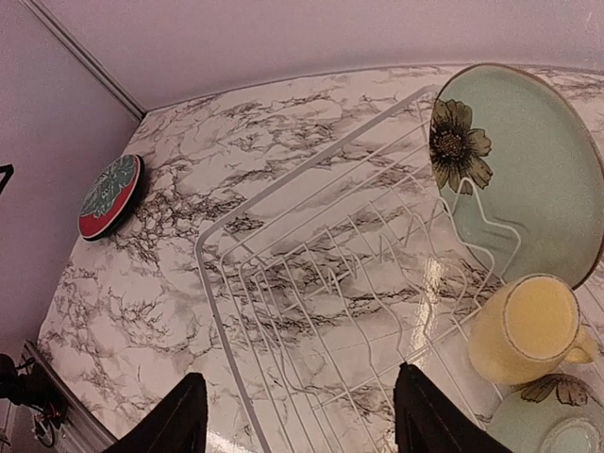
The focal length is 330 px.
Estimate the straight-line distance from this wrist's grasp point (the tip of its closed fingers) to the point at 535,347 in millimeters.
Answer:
154

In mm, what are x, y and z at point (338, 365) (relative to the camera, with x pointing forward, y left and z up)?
(316, -46, -148)

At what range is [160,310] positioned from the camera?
455 millimetres

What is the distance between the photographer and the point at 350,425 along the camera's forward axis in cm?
28.0

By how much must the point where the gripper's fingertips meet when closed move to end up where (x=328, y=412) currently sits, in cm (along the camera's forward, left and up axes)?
(20.1, -3.4, -14.2)

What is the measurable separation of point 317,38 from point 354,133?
0.220 meters

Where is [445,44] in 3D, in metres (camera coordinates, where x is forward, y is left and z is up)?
(0.439, -0.249, 0.294)

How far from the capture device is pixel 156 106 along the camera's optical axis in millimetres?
844

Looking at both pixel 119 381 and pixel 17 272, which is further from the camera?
pixel 17 272

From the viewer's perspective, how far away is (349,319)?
0.336 m

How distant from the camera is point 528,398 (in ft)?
0.608

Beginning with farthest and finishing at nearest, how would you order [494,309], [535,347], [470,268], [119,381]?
1. [119,381]
2. [470,268]
3. [494,309]
4. [535,347]

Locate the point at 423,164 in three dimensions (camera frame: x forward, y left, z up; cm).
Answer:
(38.6, -16.4, 7.5)

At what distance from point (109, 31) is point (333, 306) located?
77.8 cm

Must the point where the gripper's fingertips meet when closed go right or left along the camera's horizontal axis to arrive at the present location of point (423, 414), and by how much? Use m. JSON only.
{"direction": "right", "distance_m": 0.031}

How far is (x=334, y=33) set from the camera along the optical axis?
0.496m

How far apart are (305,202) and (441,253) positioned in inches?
7.51

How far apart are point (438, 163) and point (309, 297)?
8.07 inches

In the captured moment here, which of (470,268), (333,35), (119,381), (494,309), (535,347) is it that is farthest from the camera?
(333,35)

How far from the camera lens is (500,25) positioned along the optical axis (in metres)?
0.364

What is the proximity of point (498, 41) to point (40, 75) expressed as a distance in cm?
100.1

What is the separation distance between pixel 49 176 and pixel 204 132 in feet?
1.467

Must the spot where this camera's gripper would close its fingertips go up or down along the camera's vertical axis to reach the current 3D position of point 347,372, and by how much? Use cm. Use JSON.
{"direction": "down", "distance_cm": 10.1}

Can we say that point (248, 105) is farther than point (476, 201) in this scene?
Yes

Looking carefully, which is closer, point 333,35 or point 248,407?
point 248,407

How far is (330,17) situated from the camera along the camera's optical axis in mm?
468

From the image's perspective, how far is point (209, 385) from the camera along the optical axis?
0.362m
